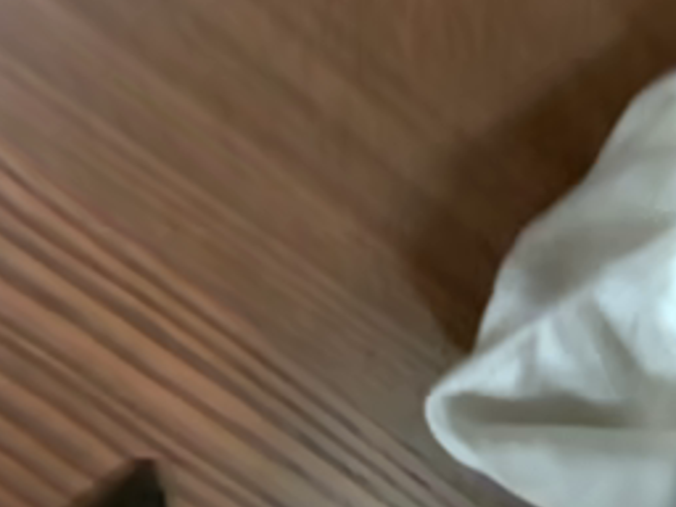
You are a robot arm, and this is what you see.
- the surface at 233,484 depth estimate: 209 millimeters
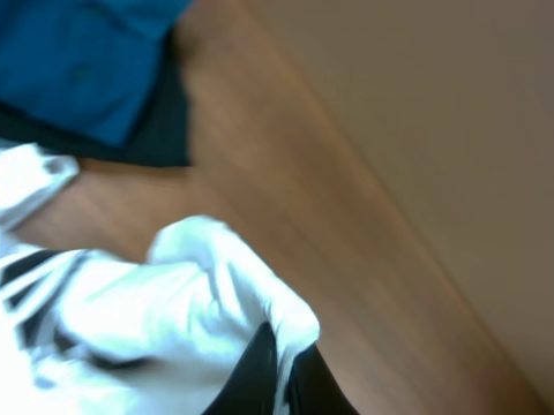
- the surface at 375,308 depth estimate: 615 millimeters
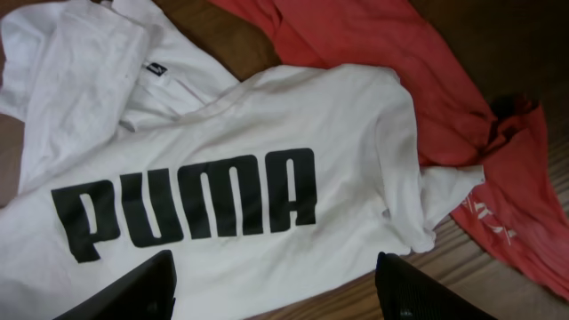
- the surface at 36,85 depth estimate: 277 millimeters
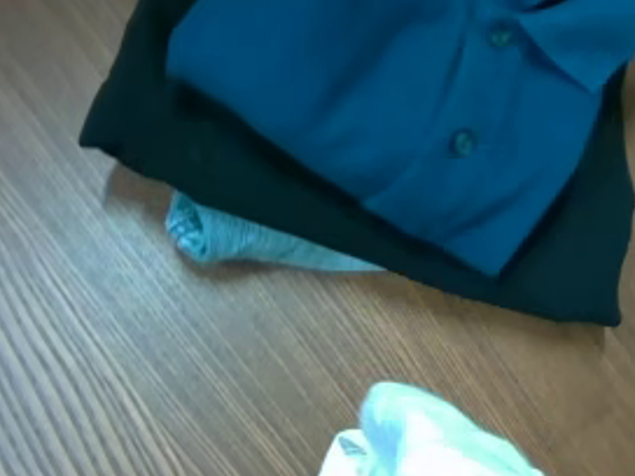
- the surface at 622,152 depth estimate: 421 millimeters
